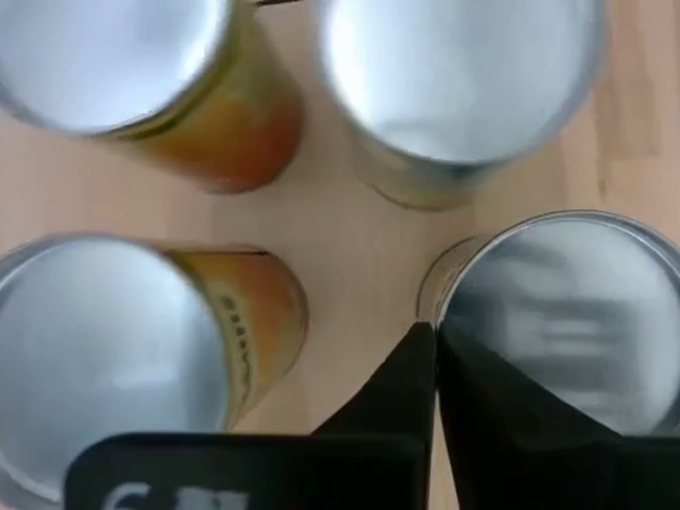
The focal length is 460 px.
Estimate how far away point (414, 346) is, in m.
0.090
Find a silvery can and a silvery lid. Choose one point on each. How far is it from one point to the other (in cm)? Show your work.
Silvery can: pixel (459, 75), depth ~ 10.9 cm
Silvery lid: pixel (81, 63), depth ~ 10.7 cm
Offset across the image ~ 9.0 cm
Depth offset = 10.9 - 10.7 = 0.2 cm
Distance = sqrt(offset across the image**2 + depth offset**2) = sqrt(9.0**2 + 0.2**2) = 9.0 cm
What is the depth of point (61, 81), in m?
0.107
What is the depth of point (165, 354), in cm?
10.8
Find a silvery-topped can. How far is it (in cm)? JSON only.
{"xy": [150, 75], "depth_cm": 10.7}
